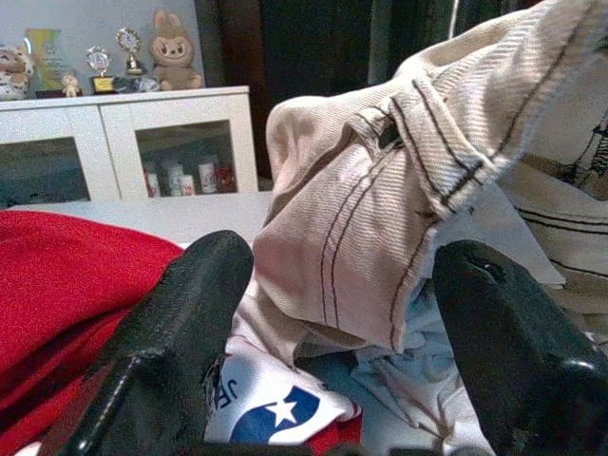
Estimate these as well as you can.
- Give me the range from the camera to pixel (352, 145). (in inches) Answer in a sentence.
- The distance from the camera to pixel (352, 145) is 5.0 in.
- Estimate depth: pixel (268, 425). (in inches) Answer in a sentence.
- The distance from the camera to pixel (268, 425) is 6.1 in.
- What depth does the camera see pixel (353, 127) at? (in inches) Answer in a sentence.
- The distance from the camera to pixel (353, 127) is 4.9 in.
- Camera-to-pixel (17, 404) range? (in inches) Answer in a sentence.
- From the viewpoint of this photo, pixel (17, 404) is 5.0 in away.
